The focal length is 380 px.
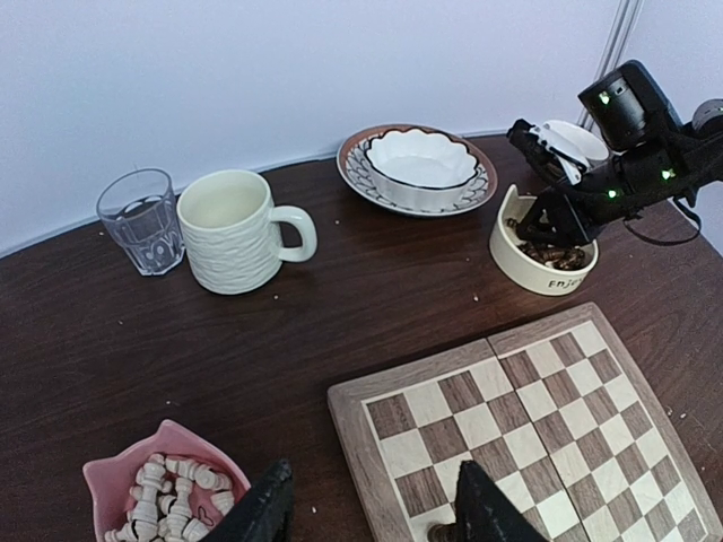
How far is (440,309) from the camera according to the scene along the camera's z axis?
1.207 feet

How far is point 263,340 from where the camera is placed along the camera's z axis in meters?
0.333

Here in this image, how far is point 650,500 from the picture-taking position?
223 millimetres

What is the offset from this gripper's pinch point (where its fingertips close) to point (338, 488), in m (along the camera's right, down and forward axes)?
(-0.026, 0.102, 0.163)

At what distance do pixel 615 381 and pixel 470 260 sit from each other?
7.94 inches

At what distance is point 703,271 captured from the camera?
1.452 ft

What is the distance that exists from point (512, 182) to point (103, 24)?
0.575 metres

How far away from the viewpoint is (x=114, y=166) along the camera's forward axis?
1.344 feet

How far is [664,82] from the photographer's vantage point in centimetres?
52.2

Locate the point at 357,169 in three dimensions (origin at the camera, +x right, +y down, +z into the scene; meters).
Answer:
(-0.017, -0.136, 0.450)

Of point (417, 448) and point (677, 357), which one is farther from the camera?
point (677, 357)

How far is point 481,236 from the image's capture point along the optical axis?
44.1 centimetres

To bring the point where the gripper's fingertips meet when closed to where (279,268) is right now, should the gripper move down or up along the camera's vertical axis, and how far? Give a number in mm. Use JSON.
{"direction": "up", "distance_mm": 67}

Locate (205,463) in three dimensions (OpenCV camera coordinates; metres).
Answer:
(-0.122, 0.133, 0.239)

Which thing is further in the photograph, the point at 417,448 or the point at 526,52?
the point at 526,52

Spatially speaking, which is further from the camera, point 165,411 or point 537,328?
point 537,328

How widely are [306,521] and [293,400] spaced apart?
10.0 centimetres

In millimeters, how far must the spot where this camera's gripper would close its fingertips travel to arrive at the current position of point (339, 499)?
193

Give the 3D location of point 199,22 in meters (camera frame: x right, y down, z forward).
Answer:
(-0.197, -0.297, 0.335)

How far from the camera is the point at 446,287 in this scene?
0.386 meters

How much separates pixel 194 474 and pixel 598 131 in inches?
37.12

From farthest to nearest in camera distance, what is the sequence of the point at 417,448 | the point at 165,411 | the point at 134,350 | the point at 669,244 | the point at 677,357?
the point at 669,244 > the point at 677,357 > the point at 134,350 > the point at 165,411 > the point at 417,448

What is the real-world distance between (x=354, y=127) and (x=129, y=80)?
32.2cm

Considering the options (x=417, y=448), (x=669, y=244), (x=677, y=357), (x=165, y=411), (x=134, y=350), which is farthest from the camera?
(x=669, y=244)

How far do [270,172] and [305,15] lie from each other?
216 millimetres

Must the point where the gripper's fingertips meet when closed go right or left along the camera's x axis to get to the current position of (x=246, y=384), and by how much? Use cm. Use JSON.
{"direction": "left", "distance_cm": 10.7}

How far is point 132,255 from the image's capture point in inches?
13.42
